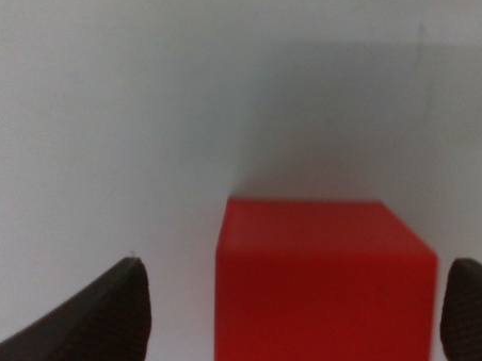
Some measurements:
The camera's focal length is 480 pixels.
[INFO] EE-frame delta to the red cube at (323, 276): right 0.6 centimeters; up 1.3 centimeters; back 0.9 centimeters
